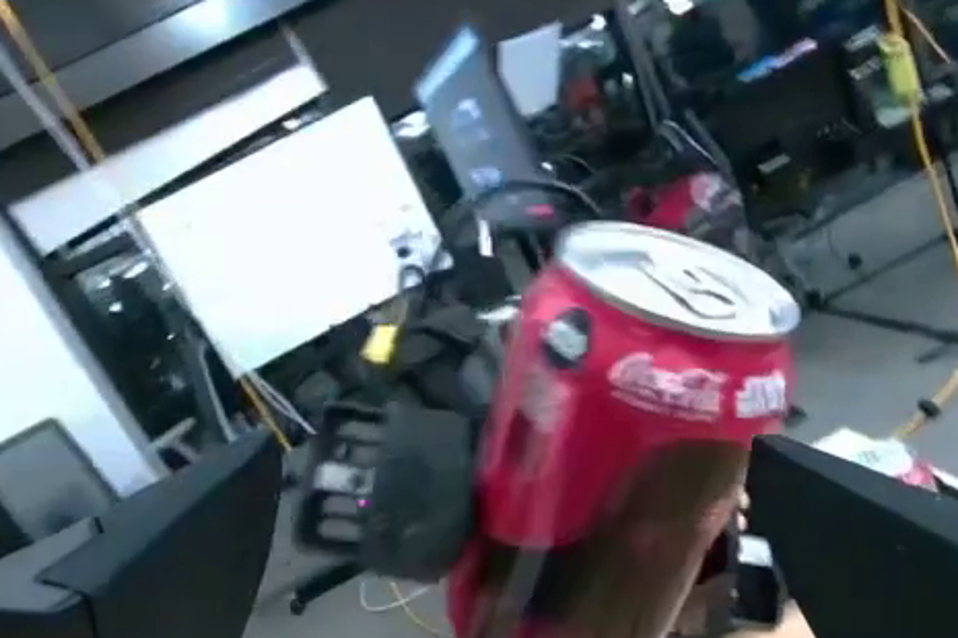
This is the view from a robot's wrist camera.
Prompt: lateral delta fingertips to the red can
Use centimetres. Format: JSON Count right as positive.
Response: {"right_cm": 2.5}

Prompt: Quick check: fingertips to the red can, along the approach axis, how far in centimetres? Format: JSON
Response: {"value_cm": 2.6}

